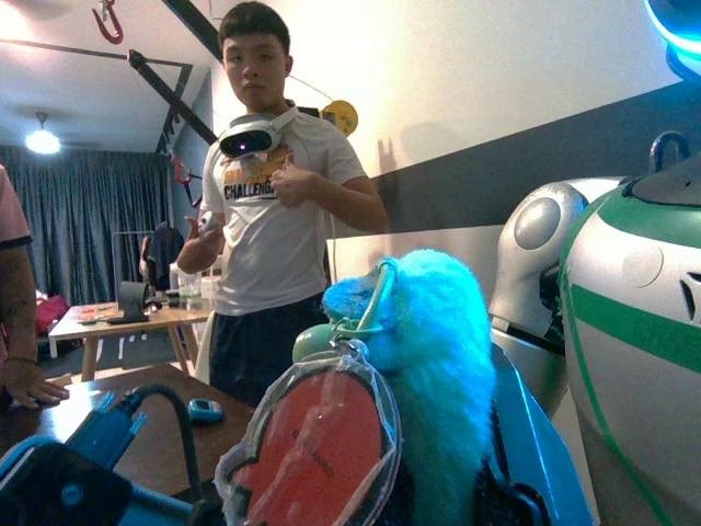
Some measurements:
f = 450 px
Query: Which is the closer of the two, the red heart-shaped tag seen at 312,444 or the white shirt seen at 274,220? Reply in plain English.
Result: Going with the red heart-shaped tag.
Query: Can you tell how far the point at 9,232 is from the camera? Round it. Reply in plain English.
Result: Somewhere near 99cm.
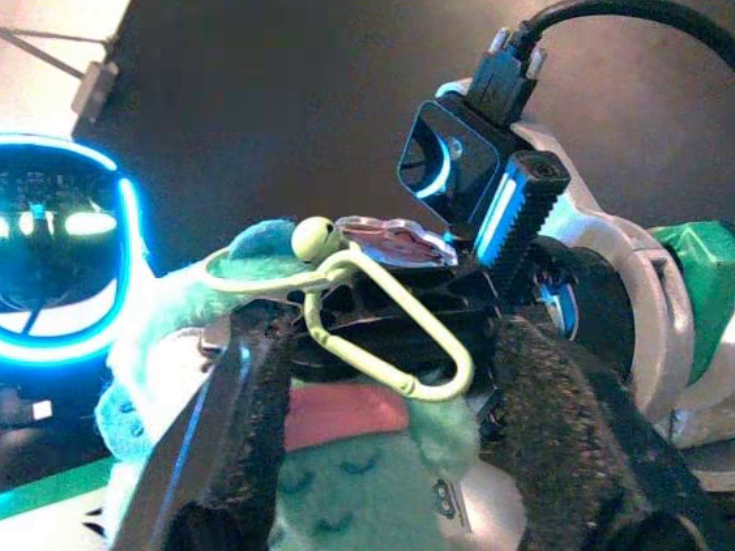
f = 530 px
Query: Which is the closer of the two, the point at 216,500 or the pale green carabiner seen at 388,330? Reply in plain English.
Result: Going with the point at 216,500.
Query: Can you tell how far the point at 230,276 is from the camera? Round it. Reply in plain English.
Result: Somewhere near 12cm.
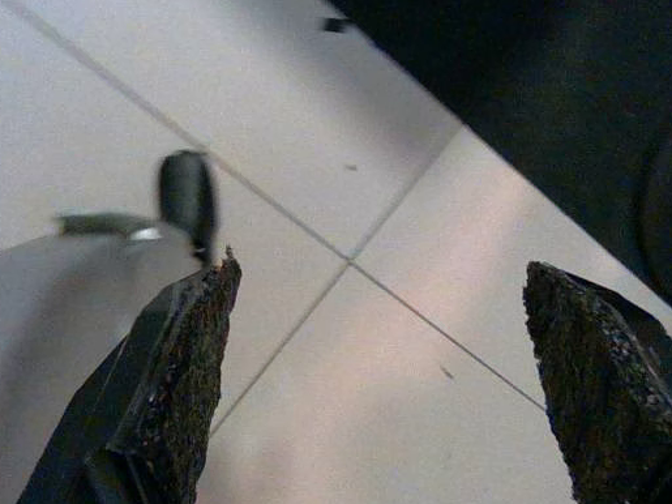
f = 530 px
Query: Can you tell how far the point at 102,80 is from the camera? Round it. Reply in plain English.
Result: Somewhere near 57cm.
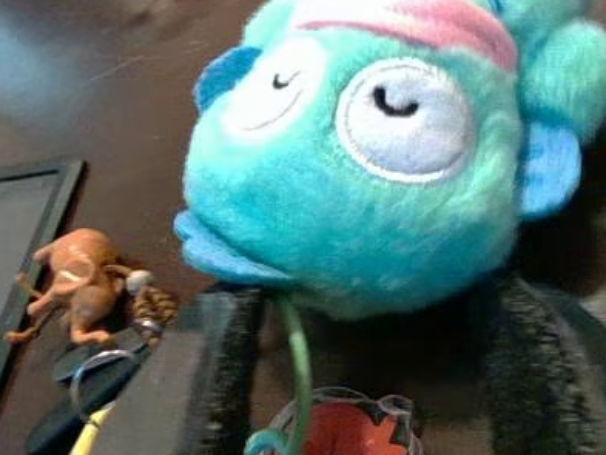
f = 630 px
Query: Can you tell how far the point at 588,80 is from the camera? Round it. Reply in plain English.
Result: Somewhere near 11cm.
